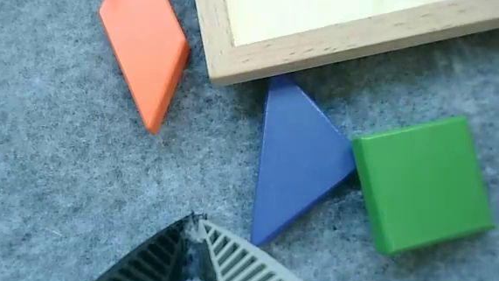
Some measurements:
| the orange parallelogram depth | 13.7 centimetres |
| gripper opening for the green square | 3.4 centimetres |
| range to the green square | 11.2 centimetres |
